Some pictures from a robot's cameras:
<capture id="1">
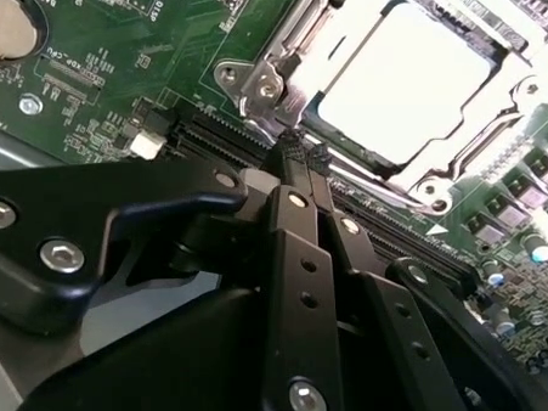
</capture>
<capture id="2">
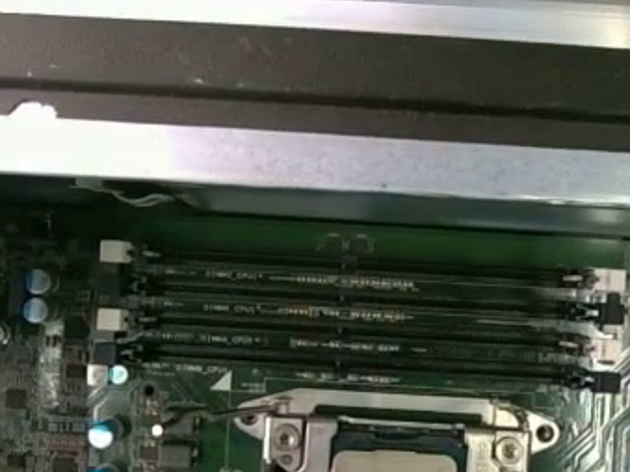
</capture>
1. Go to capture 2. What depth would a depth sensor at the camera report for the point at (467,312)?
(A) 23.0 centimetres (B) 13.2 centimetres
(A) 23.0 centimetres
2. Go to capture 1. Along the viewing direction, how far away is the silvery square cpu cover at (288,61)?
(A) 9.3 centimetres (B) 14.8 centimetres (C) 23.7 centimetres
(B) 14.8 centimetres
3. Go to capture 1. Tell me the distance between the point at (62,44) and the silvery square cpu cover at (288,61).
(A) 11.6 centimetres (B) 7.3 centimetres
(B) 7.3 centimetres
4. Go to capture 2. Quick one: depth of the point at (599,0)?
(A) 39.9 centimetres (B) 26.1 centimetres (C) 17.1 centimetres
(B) 26.1 centimetres
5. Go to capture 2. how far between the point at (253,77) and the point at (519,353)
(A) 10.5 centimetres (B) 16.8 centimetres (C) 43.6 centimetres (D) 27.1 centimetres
(B) 16.8 centimetres
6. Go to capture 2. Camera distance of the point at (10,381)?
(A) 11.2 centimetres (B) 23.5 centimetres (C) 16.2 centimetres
(B) 23.5 centimetres
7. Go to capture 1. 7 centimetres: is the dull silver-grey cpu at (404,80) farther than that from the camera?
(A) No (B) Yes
(B) Yes
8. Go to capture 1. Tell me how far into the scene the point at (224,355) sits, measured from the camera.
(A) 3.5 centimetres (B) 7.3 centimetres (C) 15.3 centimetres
(B) 7.3 centimetres
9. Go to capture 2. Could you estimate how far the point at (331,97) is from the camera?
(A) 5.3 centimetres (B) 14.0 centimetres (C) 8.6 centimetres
(C) 8.6 centimetres
